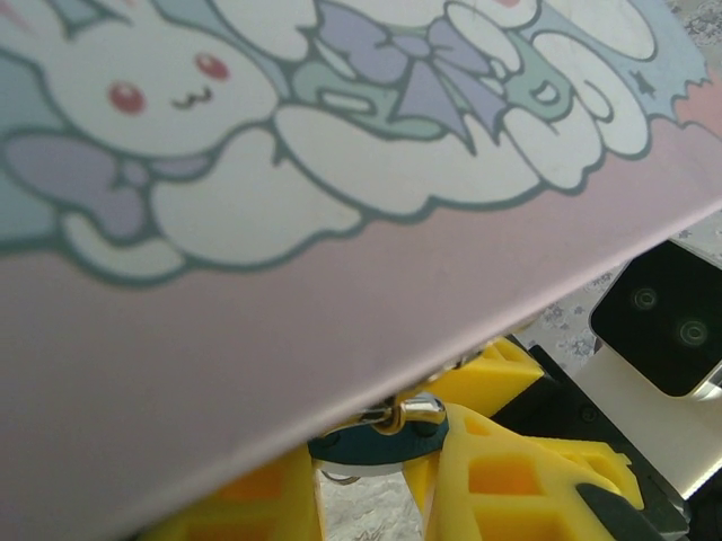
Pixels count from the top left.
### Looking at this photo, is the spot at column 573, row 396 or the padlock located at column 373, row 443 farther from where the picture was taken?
The spot at column 573, row 396.

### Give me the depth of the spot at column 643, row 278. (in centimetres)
15.7 cm.

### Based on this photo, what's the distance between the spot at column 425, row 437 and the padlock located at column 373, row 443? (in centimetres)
0.9 cm.

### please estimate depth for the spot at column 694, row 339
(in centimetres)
14.3 cm.

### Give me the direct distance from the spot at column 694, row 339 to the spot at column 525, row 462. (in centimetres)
11.2 cm.

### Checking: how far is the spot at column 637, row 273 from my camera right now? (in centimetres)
15.8 cm.

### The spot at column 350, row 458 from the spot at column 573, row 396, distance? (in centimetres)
11.4 cm.

